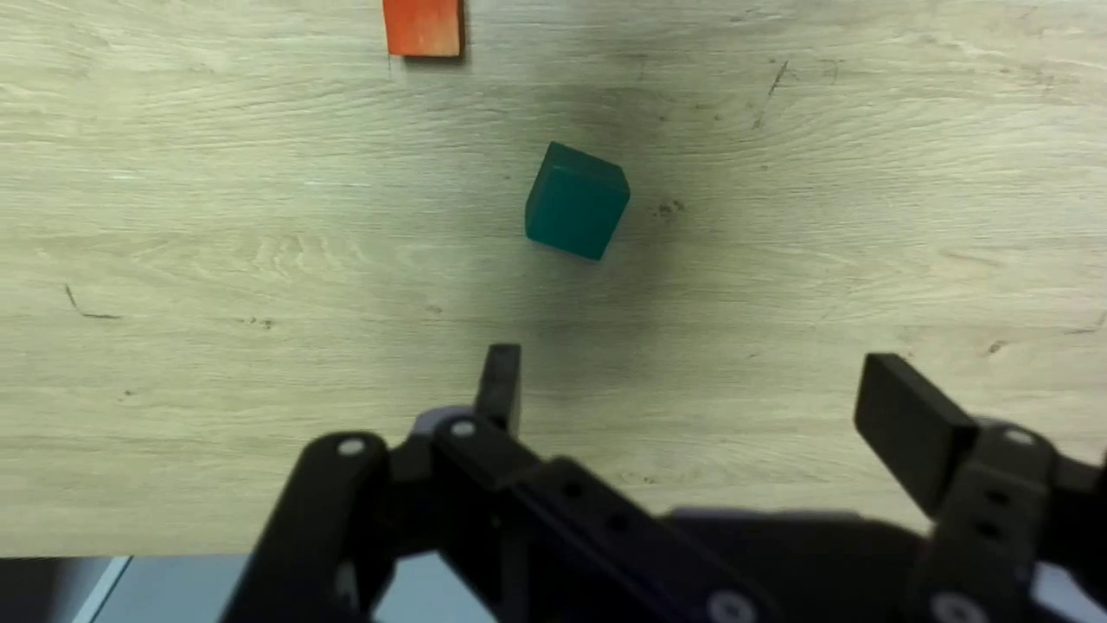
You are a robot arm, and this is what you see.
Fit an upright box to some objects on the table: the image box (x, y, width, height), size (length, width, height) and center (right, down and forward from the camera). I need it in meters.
- green cube: [525, 142, 105, 118], [0.055, 0.054, 0.048], [0.012, -0.074, 0.402] m

